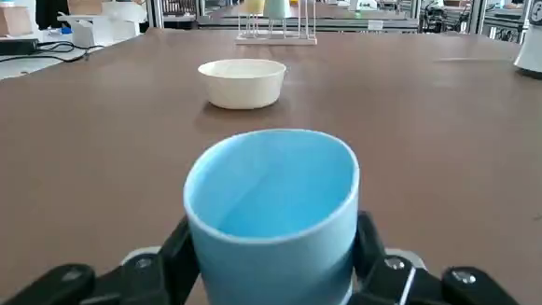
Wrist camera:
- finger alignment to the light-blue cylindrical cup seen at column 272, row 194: 5 millimetres left, 5 millimetres up
